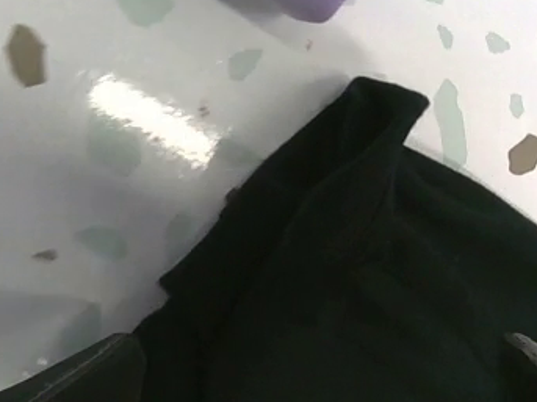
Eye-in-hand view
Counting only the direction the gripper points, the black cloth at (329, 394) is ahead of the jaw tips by 1.7 cm.
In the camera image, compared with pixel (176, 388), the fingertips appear higher.
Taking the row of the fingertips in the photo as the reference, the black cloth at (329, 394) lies below it.
